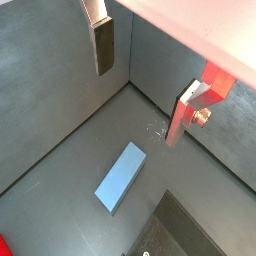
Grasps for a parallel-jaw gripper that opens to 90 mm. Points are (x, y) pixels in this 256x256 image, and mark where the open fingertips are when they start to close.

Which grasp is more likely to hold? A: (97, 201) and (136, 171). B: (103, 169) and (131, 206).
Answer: B

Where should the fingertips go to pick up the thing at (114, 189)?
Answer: [[110, 166], [134, 191]]

